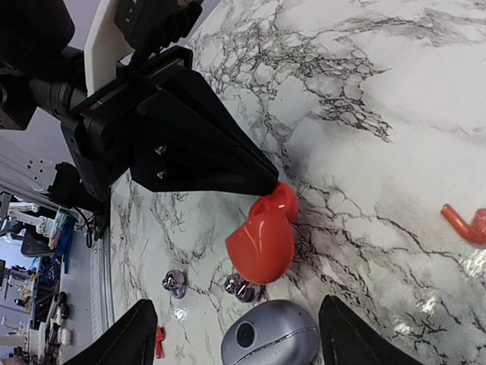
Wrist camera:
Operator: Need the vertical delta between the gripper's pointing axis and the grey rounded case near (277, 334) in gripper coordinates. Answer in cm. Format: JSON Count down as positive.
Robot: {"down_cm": 3.3}
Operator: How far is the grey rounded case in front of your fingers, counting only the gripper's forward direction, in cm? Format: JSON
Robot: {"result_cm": 0.9}
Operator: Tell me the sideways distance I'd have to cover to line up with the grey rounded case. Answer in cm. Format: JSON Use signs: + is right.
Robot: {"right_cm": 2.0}
